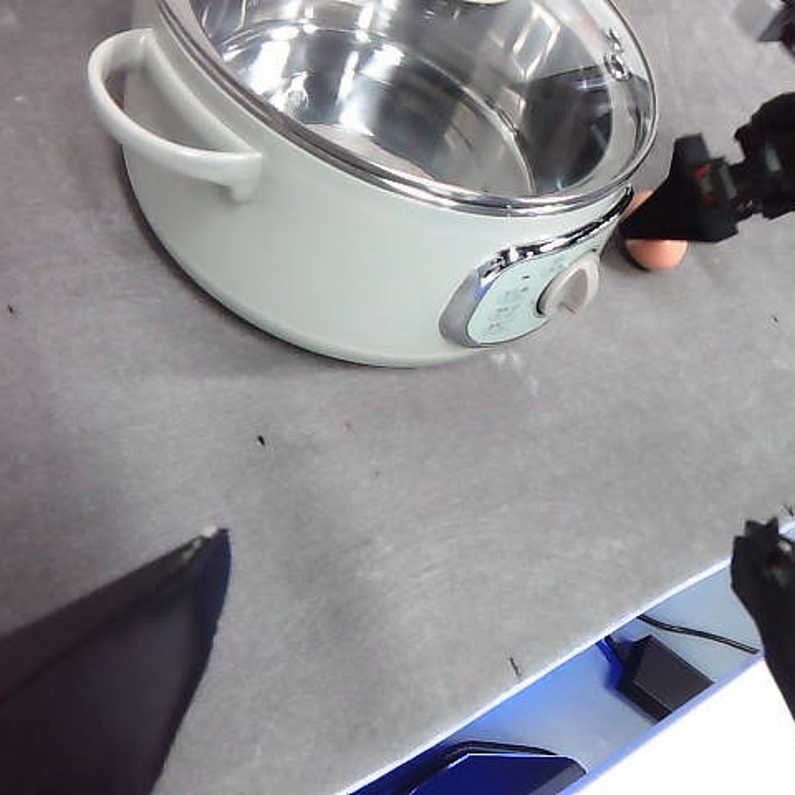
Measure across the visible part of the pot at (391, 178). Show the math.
Actual span ≈ 22.9 cm
Edge pixels: (131, 183), (628, 183)
Apparent span = 628 − 131 = 497 px
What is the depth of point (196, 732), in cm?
29.0
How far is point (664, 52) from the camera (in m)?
0.698
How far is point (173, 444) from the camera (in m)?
0.340
